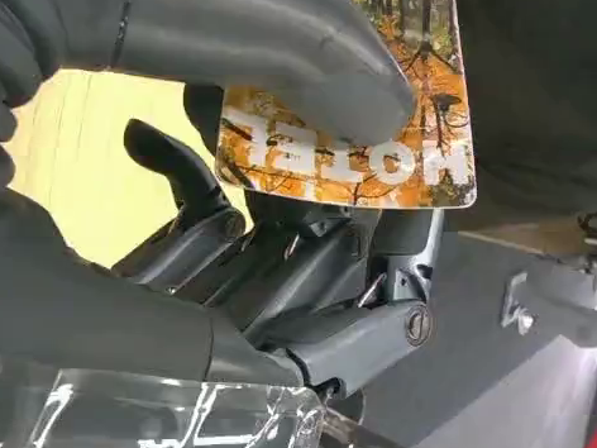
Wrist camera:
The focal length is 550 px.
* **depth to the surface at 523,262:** 11.5 ft.
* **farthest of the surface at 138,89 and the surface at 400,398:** The surface at 400,398.
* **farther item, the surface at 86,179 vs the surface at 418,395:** The surface at 418,395.
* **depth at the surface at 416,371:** 8.6 ft.
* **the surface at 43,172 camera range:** 1.3 ft.
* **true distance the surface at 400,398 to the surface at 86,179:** 7.8 ft.
